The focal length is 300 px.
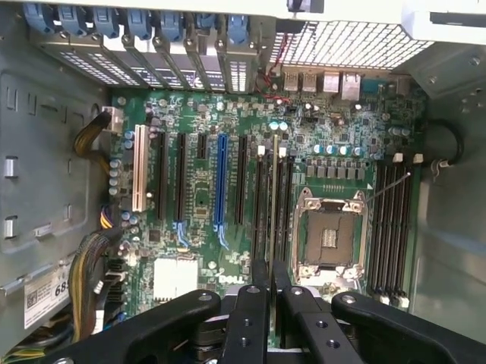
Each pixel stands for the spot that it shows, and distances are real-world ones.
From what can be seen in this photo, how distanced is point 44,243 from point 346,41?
0.867 feet

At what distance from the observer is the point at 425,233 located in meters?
0.30

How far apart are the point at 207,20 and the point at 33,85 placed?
0.12m

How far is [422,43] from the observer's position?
0.667 feet

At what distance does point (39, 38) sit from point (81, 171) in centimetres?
11.3

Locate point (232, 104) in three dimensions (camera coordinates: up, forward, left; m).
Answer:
(0.082, 0.302, 0.010)

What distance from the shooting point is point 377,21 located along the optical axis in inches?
6.31

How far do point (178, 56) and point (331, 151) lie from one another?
169 millimetres

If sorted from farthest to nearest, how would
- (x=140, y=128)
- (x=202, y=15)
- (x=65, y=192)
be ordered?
(x=140, y=128) > (x=65, y=192) > (x=202, y=15)

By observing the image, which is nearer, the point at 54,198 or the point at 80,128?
the point at 54,198

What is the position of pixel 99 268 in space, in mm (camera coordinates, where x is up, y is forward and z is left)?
(-85, 304, 146)

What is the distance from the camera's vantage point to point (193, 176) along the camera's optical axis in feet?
1.00

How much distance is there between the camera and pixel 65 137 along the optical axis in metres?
0.24

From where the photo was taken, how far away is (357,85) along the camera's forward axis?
0.895 feet

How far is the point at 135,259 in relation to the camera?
310 mm

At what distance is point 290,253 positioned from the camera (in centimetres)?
31.1

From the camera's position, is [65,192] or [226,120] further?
[226,120]
